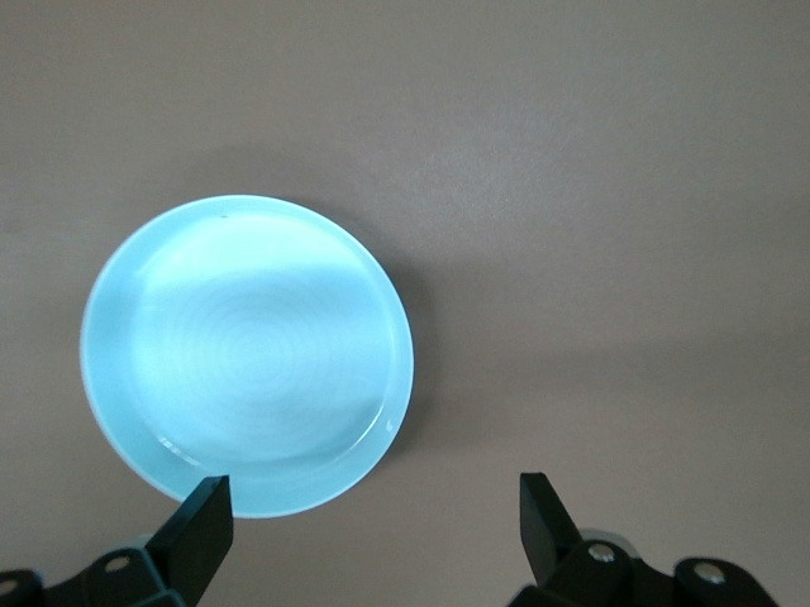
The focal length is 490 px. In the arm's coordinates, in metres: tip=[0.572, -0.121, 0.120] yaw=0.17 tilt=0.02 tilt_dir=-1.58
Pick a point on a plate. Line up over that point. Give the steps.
Plate: at (246, 348)
Spot straight below the gripper: (388, 380)
Error right in the image ≈ -0.084 m
Error up in the image ≈ 0.019 m
Image right, in the arm's axes = (cos(yaw), sin(yaw)) = (cos(0.17), sin(0.17)) = (0.986, 0.169)
Image up, in the arm's axes = (-sin(yaw), cos(yaw)) = (-0.169, 0.986)
Move = error right × image right + error up × image up = -0.084 × (0.986, 0.169) + 0.019 × (-0.169, 0.986) = (-0.086, 0.005) m
New position = tip + move = (0.572, -0.121) + (-0.086, 0.005) = (0.486, -0.116) m
Length of the move = √((-0.086)² + 0.005²) = 0.086 m
Already lined up (within 0.02 m)? 0.086 ≥ 0.02, so no
